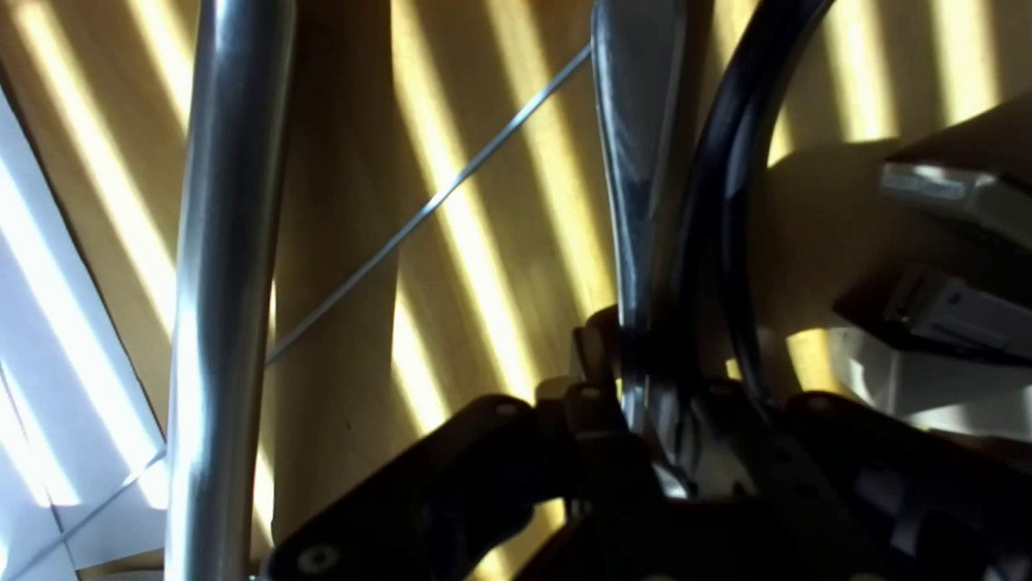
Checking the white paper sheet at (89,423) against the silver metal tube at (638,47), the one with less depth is the silver metal tube.
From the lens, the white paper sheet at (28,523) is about 179 millimeters away.
